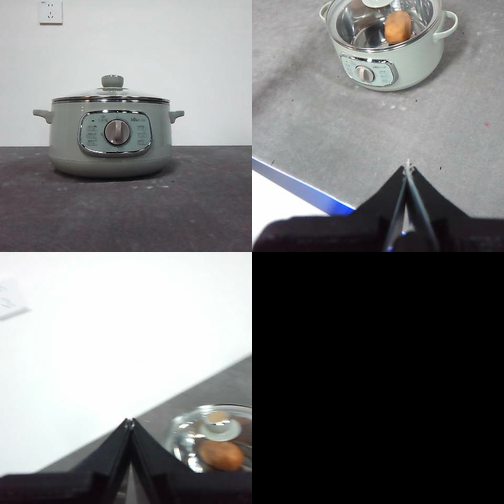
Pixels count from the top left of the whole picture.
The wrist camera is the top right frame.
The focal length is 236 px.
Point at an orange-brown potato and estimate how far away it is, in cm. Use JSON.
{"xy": [397, 27], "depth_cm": 50.9}
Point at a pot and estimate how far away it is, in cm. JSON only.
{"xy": [390, 55], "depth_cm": 43.5}
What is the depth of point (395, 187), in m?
0.101
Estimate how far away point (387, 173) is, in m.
0.453
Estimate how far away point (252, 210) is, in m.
0.448
